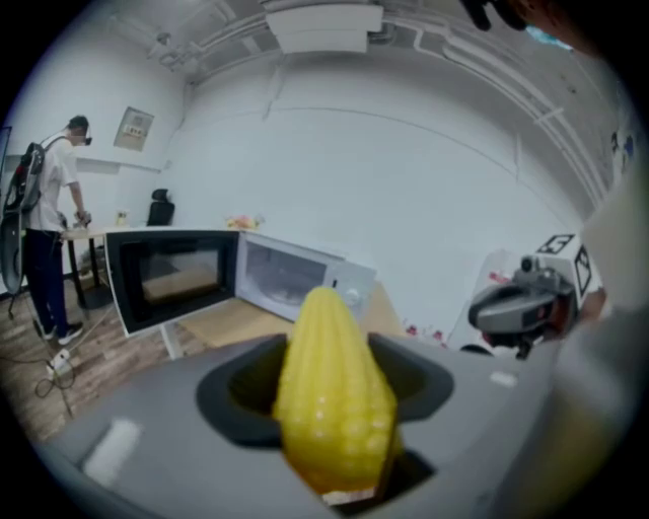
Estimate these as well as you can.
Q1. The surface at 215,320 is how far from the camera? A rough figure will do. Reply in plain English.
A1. By my estimate, the surface at 215,320 is 37 cm from the camera.

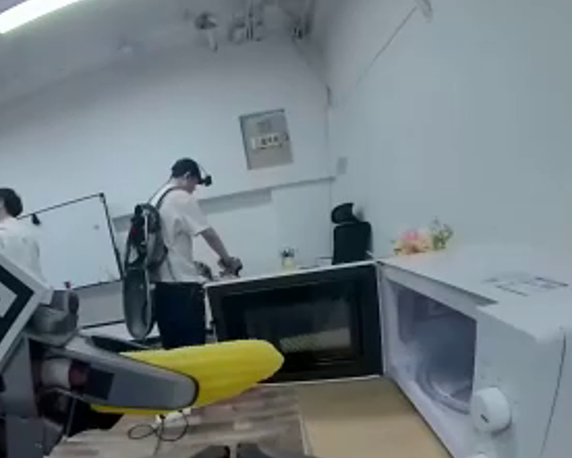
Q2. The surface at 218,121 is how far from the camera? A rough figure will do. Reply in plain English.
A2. By my estimate, the surface at 218,121 is 314 cm from the camera.

